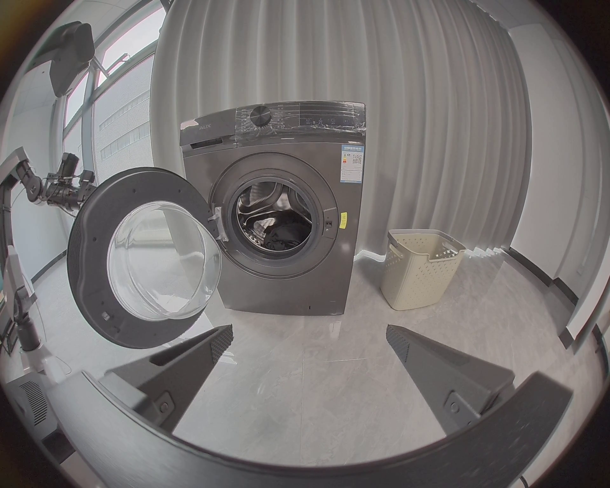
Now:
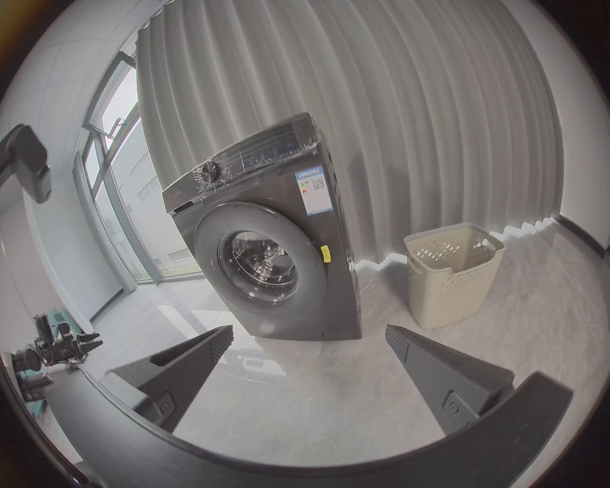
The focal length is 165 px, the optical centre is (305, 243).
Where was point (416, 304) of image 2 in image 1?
[391, 288]
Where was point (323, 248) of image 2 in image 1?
[343, 214]
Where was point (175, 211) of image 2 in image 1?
[194, 145]
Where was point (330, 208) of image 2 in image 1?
[359, 181]
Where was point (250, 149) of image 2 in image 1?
[309, 111]
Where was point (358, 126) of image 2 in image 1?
[366, 132]
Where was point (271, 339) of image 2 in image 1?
[251, 313]
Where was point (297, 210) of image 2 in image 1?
[332, 175]
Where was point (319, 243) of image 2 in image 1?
[340, 209]
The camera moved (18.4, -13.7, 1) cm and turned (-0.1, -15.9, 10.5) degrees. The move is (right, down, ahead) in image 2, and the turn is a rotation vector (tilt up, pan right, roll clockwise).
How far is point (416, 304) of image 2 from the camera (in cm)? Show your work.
Match in image 1: (391, 288)
Lens distortion: too large to triangulate
Estimated depth ~ 57.7 cm
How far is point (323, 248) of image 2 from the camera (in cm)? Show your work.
Match in image 1: (343, 214)
Lens distortion: small
With the camera's turn undone = (343, 214) rotated by (0.1, 15.9, -10.5) degrees = (389, 199)
Disparity in x = 389 - 323 = 66 px
Pixels from centre = 389 - 305 = 84 px
Depth = (focal length * move right - pixels from centre * move ahead) / disparity = (165 * 18.4 - 84 * 1) / 66 = (3036 - 84) / 66 = 2952 / 66 = 44.7 cm
